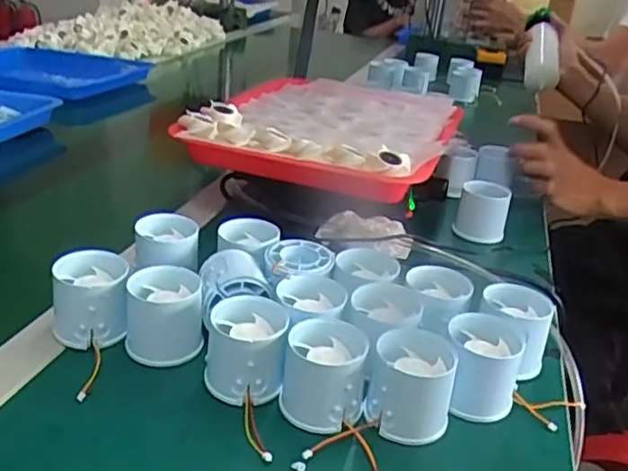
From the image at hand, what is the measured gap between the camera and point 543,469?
0.390 metres

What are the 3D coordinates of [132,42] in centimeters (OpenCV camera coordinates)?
(-38.4, -40.8, 135.3)

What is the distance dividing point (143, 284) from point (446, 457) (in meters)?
0.240

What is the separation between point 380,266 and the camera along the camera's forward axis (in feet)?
1.696

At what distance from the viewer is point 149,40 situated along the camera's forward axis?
1.420 meters

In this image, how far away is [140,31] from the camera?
1422 millimetres

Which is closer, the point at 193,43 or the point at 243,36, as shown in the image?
the point at 193,43

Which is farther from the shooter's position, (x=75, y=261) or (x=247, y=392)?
(x=75, y=261)

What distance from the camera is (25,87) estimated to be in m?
1.004

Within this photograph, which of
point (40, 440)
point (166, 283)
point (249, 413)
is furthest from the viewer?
point (166, 283)

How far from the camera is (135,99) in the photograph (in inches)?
49.76

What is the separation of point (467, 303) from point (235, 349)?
0.174 metres

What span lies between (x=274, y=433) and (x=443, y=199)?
404 mm

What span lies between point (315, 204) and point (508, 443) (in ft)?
1.092

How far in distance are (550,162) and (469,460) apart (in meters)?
0.411

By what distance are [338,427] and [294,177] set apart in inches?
10.36

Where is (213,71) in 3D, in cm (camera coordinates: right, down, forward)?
(-29.4, -47.9, 186.8)

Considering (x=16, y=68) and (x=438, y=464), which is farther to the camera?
(x=16, y=68)

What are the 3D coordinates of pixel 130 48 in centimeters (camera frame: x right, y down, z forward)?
(-38.6, -39.5, 134.6)

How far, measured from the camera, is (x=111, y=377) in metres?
0.429

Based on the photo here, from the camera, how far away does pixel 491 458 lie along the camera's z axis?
39.6 cm

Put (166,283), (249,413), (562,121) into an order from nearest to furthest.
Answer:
(249,413)
(166,283)
(562,121)

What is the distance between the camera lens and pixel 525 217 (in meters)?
0.740
